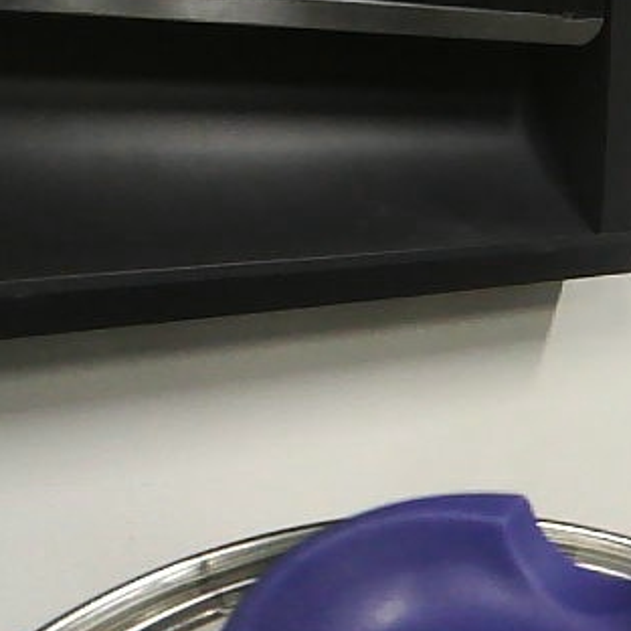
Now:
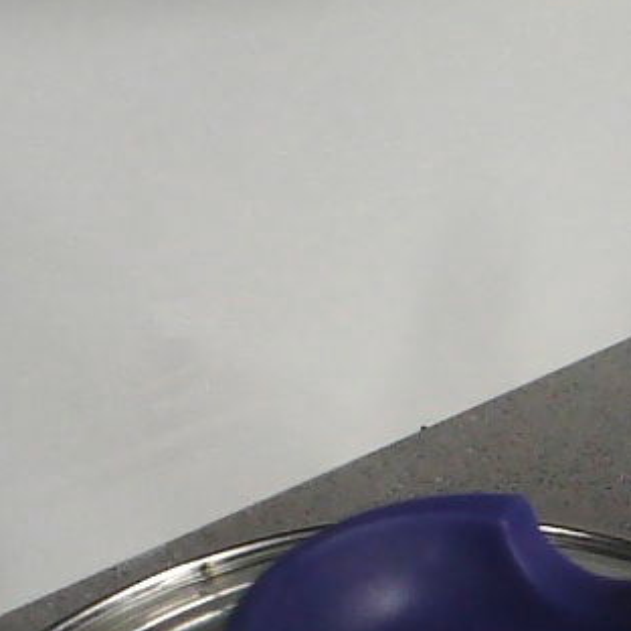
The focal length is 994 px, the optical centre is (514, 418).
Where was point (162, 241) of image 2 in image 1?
hidden
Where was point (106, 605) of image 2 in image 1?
moved
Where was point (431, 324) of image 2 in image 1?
hidden
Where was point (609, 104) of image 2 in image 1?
out of view
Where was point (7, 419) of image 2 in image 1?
out of view
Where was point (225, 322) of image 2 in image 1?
hidden
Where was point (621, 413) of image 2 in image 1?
out of view
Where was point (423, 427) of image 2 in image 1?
out of view
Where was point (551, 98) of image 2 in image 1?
out of view
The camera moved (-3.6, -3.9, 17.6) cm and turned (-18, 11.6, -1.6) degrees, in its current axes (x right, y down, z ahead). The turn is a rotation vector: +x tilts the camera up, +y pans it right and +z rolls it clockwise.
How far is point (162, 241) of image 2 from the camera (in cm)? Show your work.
In image 1: hidden, so can't triangulate
Depth ≈ 38.1 cm
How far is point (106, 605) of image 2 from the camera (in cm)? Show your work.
In image 1: it moved, so can't triangulate
Depth ≈ 17.9 cm
